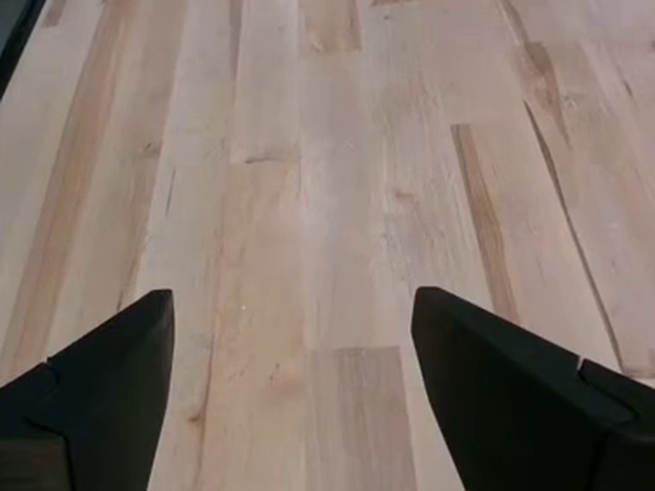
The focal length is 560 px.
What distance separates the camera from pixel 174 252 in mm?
304

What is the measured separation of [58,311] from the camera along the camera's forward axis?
0.289 meters

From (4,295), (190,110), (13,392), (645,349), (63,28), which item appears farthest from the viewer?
(63,28)

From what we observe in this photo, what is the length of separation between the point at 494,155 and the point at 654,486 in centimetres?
28.1

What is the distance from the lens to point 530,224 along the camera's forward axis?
29.4 centimetres

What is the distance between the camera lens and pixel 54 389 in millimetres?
64

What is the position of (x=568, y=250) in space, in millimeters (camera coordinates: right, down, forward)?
(113, 2, 284)

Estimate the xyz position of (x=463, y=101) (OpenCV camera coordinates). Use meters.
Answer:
(0.080, -0.087, 0.348)

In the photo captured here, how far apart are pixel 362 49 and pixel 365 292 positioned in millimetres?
188

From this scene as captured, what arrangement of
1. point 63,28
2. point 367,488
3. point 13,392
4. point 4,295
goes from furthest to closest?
point 63,28
point 4,295
point 367,488
point 13,392

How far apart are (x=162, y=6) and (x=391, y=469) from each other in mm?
392

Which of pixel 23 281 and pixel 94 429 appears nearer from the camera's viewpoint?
pixel 94 429

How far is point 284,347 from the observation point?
0.879ft

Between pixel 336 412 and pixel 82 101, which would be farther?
pixel 82 101

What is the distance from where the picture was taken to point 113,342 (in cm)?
7.8

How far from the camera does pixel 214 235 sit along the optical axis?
30.8 cm

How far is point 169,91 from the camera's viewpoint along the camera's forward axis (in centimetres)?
38.3

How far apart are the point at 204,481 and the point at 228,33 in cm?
31.4

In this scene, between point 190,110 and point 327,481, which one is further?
point 190,110

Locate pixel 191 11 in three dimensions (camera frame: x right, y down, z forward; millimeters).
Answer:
(-109, -189, 438)

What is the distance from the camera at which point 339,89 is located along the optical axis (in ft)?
1.196

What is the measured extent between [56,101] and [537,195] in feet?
1.076

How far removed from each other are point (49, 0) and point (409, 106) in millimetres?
351
